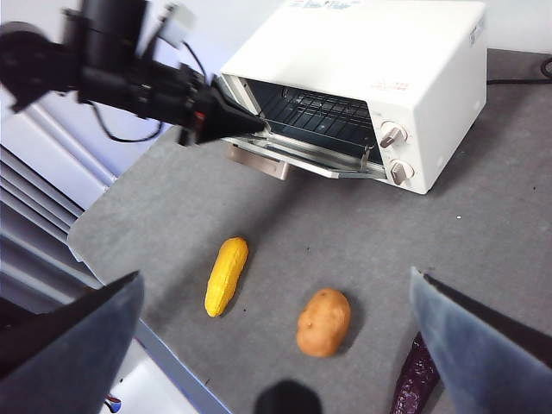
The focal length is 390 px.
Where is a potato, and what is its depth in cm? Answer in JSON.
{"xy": [325, 322], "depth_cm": 49.3}
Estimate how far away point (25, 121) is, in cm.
127.1
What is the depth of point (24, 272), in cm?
146.2
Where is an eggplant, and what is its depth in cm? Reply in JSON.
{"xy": [418, 379], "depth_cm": 43.9}
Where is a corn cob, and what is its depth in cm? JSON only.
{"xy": [226, 274], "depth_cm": 61.0}
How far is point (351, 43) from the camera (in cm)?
55.4
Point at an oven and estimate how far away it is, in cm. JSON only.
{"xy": [371, 78], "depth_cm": 49.4}
